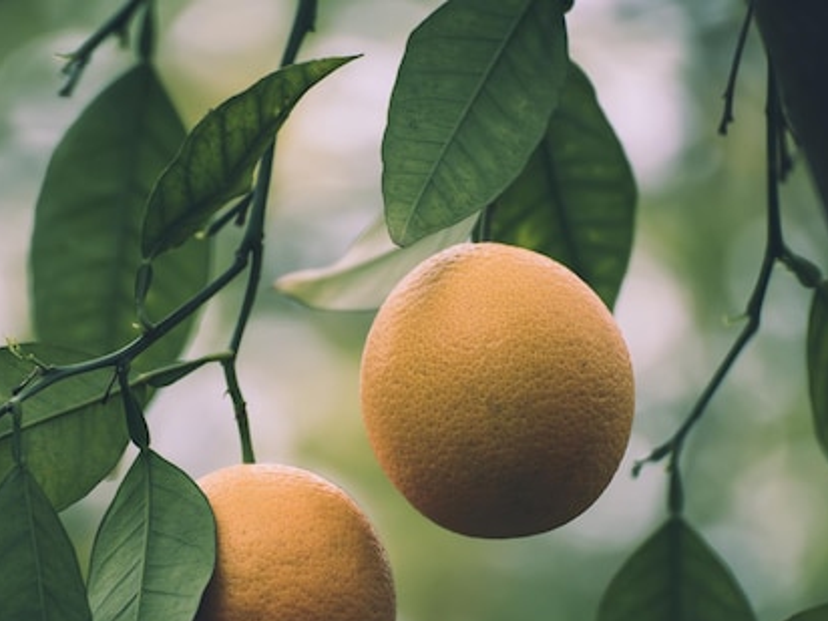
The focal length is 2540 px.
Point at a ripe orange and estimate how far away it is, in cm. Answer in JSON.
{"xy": [497, 390], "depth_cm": 67.6}
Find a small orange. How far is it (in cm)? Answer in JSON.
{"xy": [282, 613], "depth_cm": 67.1}
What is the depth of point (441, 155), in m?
0.672
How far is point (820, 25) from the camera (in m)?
0.568
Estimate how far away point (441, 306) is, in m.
0.688
